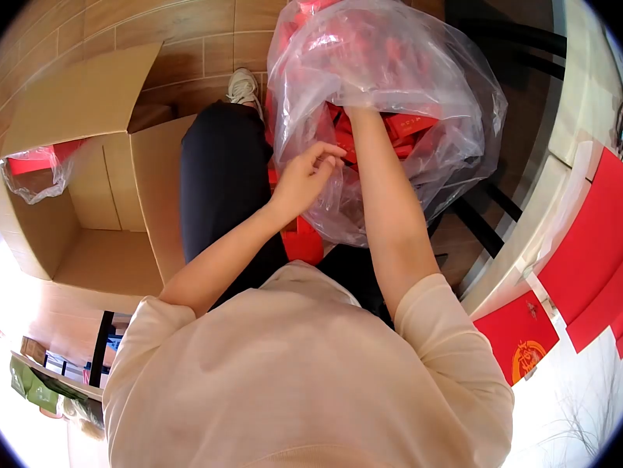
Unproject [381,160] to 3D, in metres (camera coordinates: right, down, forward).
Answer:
(0.097, -0.101, 0.309)

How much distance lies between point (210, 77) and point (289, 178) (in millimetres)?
591

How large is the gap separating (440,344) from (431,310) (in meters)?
0.04

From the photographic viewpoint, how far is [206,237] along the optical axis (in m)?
0.31

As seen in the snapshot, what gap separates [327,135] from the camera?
0.43 metres

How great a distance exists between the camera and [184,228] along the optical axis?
32.4cm

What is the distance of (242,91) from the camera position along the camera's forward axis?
575 mm

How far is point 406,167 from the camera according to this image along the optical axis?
1.426 feet

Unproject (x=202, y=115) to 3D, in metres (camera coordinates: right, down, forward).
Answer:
(-0.145, -0.159, 0.270)

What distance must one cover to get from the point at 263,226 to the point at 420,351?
23.8 centimetres

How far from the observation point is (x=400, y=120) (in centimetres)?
48.3

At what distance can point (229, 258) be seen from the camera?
0.970 ft

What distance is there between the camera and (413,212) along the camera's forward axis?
0.28 meters

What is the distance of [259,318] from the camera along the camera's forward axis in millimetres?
248

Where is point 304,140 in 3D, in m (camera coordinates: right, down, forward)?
(-0.011, -0.149, 0.364)

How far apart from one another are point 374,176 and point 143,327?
1.124 ft
